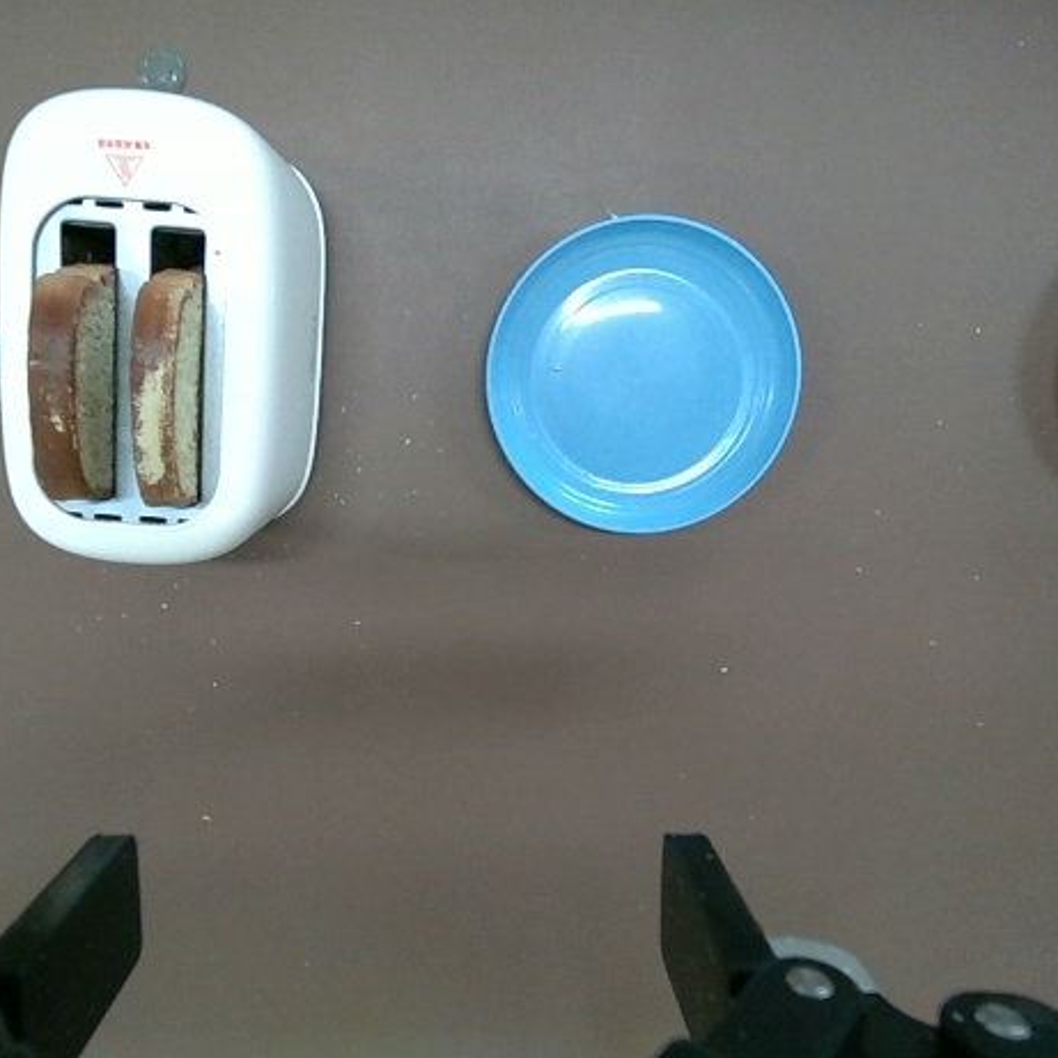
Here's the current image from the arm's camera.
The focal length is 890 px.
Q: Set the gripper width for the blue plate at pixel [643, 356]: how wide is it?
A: 19.7 centimetres
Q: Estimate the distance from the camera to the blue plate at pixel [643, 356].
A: 57.3 centimetres
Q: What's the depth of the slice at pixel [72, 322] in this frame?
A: 36.5 centimetres
